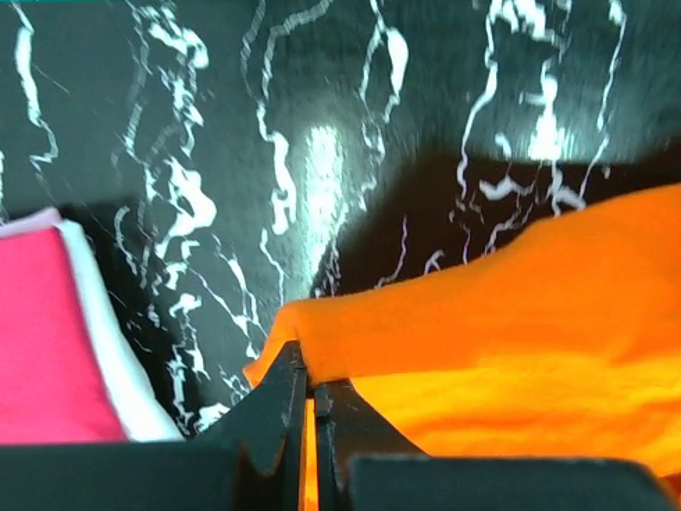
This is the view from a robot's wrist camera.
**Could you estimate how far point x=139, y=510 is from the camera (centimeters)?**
3.4 cm.

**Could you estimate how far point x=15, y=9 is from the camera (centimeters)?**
28.3 cm.

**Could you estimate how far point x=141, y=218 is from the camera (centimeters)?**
30.8 cm.

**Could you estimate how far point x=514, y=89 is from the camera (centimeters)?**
25.5 cm.

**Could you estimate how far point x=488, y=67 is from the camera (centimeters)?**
25.4 cm.

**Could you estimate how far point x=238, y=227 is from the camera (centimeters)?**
29.9 cm.

